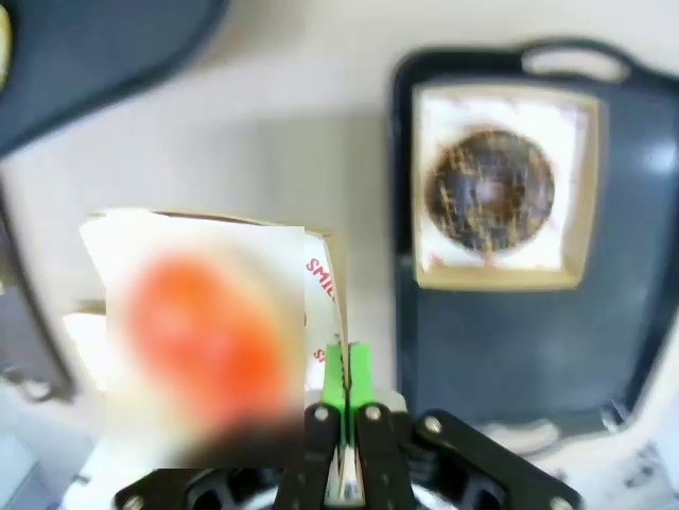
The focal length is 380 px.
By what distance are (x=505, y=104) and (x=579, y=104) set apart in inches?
2.68

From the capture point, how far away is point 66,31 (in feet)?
0.858

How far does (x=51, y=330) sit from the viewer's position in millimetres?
438

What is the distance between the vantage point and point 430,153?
0.809 ft

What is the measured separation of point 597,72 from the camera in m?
0.221

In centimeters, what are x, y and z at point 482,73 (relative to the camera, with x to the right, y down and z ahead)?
(10.1, -13.6, 23.9)

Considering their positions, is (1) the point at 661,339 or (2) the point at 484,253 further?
(1) the point at 661,339

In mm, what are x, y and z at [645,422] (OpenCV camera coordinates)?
(405, 210, 362)

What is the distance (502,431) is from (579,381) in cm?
10.5

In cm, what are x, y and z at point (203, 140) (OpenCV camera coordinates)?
(-11.5, -10.3, 29.7)

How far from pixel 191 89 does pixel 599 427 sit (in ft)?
1.805

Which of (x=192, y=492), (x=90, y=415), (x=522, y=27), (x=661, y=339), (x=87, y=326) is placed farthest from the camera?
(x=90, y=415)

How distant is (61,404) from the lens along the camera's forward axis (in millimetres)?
522

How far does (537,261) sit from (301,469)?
0.259 m

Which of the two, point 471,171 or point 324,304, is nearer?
point 324,304

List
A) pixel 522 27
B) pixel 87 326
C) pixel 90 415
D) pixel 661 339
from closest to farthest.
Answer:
pixel 522 27 < pixel 661 339 < pixel 87 326 < pixel 90 415

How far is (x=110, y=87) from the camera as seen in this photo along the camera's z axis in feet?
0.933

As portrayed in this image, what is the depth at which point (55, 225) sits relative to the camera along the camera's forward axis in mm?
358

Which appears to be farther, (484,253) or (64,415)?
(64,415)

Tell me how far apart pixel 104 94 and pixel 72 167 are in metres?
0.090

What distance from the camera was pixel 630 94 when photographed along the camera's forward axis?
222mm

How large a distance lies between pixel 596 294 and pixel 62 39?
0.578 m

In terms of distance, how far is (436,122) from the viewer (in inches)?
9.46
